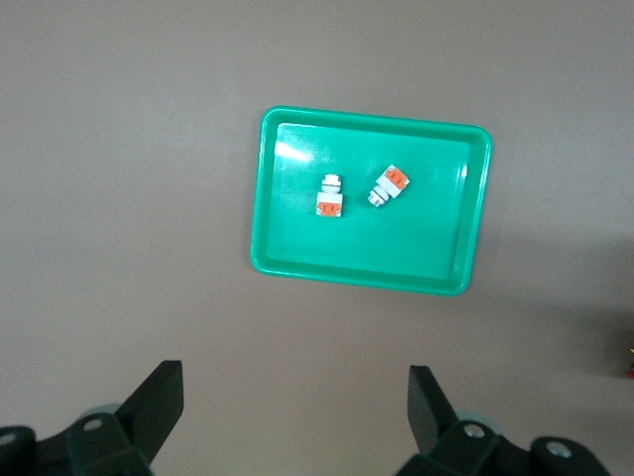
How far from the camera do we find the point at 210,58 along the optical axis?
57.0cm

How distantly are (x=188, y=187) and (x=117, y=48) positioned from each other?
23.1 centimetres

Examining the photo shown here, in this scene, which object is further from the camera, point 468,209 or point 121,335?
point 121,335

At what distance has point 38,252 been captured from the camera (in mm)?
631

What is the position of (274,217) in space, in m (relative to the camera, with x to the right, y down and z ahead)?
(-0.071, -0.039, 0.606)

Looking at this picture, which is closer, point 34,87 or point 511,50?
point 511,50

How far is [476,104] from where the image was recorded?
1.849ft

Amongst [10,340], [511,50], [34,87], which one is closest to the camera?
[511,50]

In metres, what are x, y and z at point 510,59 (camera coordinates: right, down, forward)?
(0.276, -0.264, 0.551)

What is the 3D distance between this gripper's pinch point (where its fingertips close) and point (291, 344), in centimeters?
48.6

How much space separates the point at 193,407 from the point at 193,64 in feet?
1.839

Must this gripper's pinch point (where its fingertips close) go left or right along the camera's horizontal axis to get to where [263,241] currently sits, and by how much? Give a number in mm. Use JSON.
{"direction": "left", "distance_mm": 80}

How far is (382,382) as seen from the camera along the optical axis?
2.098ft

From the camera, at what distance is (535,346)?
0.618m

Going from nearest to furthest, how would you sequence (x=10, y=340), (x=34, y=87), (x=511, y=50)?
(x=511, y=50)
(x=34, y=87)
(x=10, y=340)

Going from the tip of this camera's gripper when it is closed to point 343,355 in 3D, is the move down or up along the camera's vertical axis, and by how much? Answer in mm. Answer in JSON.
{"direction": "down", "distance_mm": 125}

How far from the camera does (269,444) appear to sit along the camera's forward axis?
66.9cm

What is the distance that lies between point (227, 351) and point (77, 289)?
0.890 feet

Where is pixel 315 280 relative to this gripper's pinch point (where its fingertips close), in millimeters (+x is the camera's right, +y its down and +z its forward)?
(3, -4, 432)

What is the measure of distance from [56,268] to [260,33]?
500 mm

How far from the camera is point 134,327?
645mm

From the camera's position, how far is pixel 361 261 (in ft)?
2.001

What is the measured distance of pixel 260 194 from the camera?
0.581 meters

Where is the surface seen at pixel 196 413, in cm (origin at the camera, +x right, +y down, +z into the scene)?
(-21.5, 29.8, 66.5)

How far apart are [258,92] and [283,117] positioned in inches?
2.24

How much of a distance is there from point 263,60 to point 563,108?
17.63 inches

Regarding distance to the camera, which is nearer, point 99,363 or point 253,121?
point 253,121
